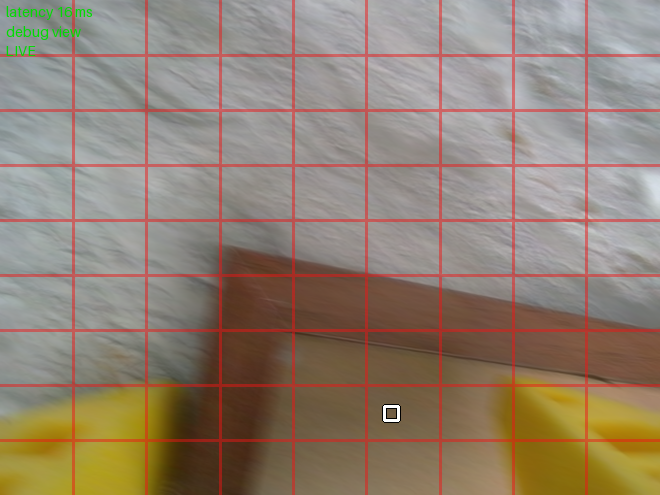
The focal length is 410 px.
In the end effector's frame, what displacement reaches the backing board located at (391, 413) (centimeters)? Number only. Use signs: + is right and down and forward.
(+1.3, +0.8, +0.4)
